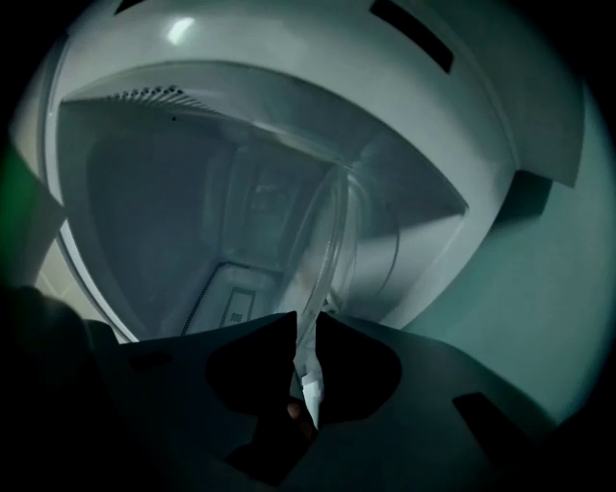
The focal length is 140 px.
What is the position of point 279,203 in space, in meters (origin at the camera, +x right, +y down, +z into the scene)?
(-0.059, -0.081, 0.292)

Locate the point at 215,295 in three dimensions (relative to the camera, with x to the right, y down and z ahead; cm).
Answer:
(-18.7, 10.7, 25.5)

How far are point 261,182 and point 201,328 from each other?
28.5 cm

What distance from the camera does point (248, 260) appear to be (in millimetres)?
358

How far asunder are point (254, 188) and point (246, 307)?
0.802 feet

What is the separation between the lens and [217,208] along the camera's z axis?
259 mm

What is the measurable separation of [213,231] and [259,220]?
10.3 centimetres

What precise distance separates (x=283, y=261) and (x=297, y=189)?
0.175 m

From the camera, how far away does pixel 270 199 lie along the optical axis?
0.286 meters

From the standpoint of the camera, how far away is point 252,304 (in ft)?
0.953

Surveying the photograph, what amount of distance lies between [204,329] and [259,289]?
148 mm

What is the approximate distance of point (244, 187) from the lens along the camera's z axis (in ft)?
0.864

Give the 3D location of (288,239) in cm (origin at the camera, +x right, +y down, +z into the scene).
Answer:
(-4.5, -0.6, 32.8)

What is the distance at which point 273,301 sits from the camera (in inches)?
11.98

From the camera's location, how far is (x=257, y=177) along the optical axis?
256mm

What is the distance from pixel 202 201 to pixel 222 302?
0.197m

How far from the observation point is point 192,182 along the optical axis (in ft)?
0.554

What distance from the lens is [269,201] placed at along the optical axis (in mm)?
288
